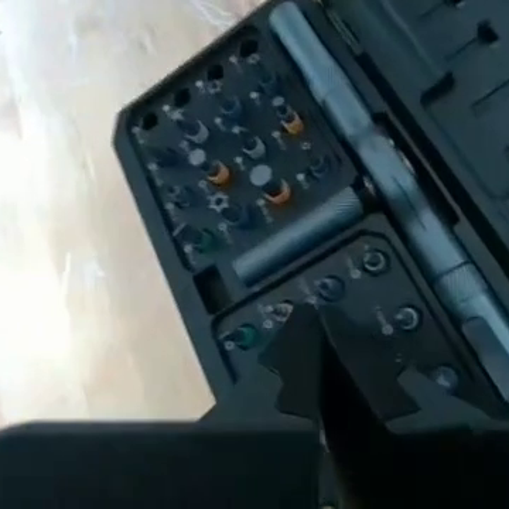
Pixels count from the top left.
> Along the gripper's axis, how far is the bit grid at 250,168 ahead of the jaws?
Close to 6.2 centimeters.
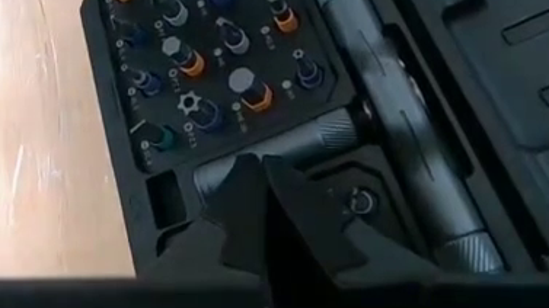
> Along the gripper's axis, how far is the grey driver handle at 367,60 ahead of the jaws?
Close to 2.4 centimeters.
